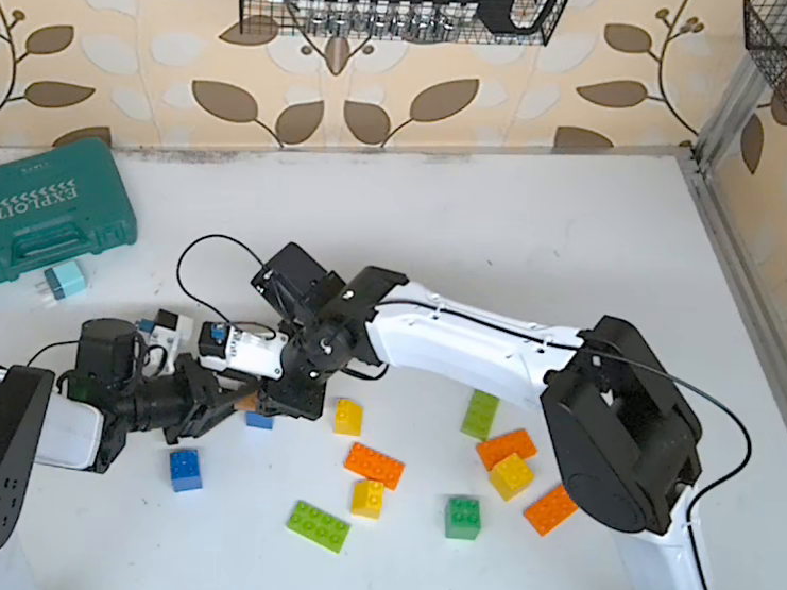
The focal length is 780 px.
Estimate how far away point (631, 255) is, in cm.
110.9
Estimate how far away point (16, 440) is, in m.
0.510
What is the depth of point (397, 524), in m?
0.871
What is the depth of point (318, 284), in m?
0.754
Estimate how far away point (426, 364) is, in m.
0.647
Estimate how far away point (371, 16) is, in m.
0.896
